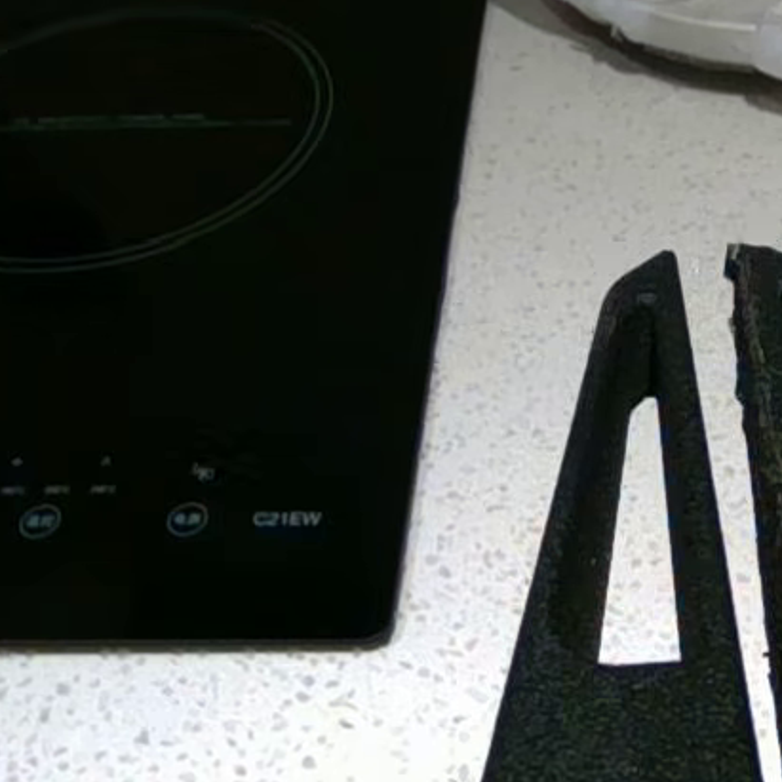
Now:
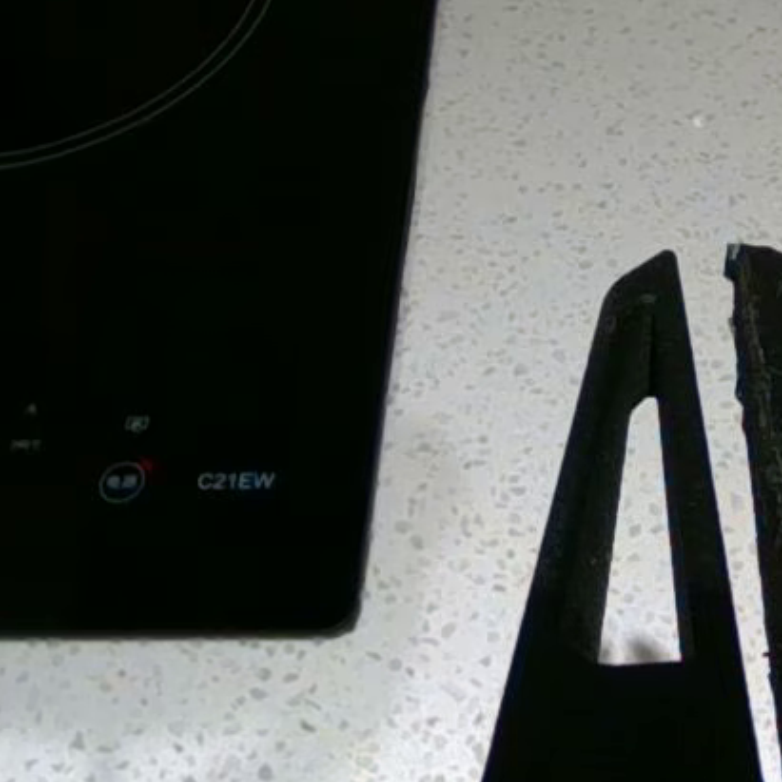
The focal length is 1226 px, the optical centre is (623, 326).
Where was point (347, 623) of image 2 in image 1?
[382, 638]
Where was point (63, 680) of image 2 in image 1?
[131, 685]
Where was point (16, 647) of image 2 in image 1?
[90, 658]
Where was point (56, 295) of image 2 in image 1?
[132, 370]
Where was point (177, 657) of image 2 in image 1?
[232, 666]
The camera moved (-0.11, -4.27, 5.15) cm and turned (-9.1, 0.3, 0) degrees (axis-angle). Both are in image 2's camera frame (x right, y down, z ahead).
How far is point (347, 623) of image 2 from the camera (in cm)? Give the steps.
Match in image 1: (382, 638)
Lens distortion: small
With the camera's turn undone = (382, 638) rotated by (9.1, -0.3, 0) degrees = (382, 437)
Parallax in y = 437 - 623 = -186 px
Pixels from centre = 437 - 326 = 111 px
Depth = (focal length * move down - pixels from centre * move ahead) / parallax = (1226 * (-4.27) - 111 * 5.15) / (-186) = (-5235.02 - 571.65) / (-186) = -5806.67 / (-186) = 31.2 cm
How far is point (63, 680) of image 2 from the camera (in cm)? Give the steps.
Match in image 1: (131, 685)
Lens distortion: small
With the camera's turn undone = (131, 685) rotated by (9.1, -0.3, 0) degrees = (140, 482)
Parallax in y = 482 - 680 = -198 px
Pixels from centre = 482 - 326 = 156 px
Depth = (focal length * move down - pixels from centre * move ahead) / parallax = (1226 * (-4.27) - 156 * 5.15) / (-198) = (-5235.02 - 803.4) / (-198) = -6038.42 / (-198) = 30.5 cm
